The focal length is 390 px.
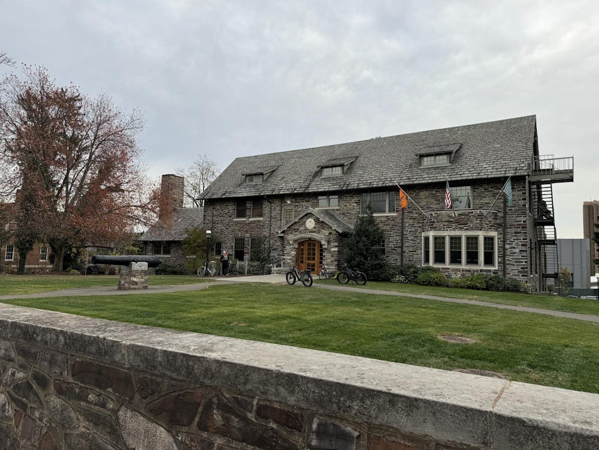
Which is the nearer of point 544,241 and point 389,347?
point 389,347

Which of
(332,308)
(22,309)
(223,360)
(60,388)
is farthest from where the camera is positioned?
(332,308)

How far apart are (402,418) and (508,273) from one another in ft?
70.3

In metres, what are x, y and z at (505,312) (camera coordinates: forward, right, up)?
(10.89, 5.74, -2.43)

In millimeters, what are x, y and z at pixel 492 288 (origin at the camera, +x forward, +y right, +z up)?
(20141, 9936, -3261)

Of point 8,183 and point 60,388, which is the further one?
point 8,183

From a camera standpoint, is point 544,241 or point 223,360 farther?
point 544,241

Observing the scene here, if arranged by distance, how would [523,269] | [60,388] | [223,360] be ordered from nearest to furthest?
[223,360] → [60,388] → [523,269]

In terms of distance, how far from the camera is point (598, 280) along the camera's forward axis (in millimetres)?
34844

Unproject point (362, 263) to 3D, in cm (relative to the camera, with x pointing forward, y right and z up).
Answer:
(2312, 374, -229)

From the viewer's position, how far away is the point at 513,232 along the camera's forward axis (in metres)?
20.7

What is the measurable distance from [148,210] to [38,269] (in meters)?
16.8

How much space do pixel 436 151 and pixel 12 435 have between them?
23.7 metres

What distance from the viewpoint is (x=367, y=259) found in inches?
911

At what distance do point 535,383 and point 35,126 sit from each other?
27.9 m

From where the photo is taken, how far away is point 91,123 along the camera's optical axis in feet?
83.6

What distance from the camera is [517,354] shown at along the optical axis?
5.27 m

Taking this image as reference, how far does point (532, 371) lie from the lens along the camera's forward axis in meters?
4.52

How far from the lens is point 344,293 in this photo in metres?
14.3

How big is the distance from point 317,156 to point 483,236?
13805 mm

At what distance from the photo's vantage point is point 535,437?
1.66 meters

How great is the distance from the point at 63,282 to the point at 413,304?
43.3ft

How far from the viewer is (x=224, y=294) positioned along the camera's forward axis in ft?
38.9
